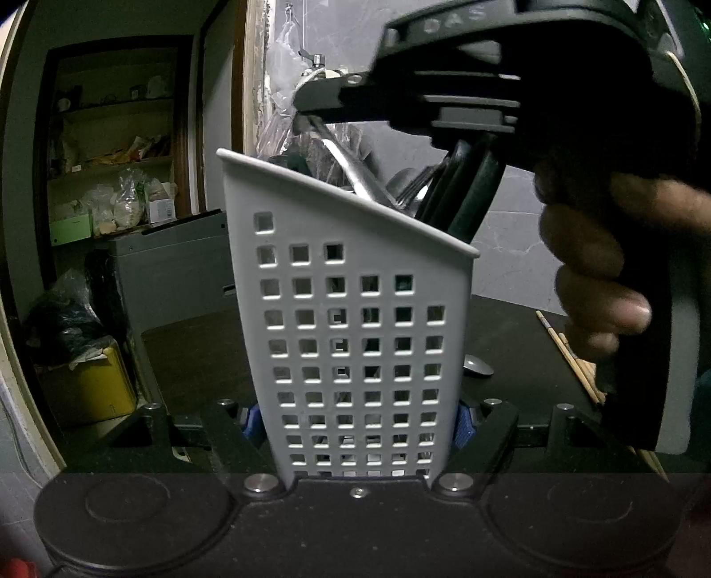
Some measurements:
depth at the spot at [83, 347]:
109 centimetres
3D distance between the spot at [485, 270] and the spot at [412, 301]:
48 centimetres
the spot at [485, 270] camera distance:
52 centimetres
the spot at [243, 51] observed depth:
65 centimetres
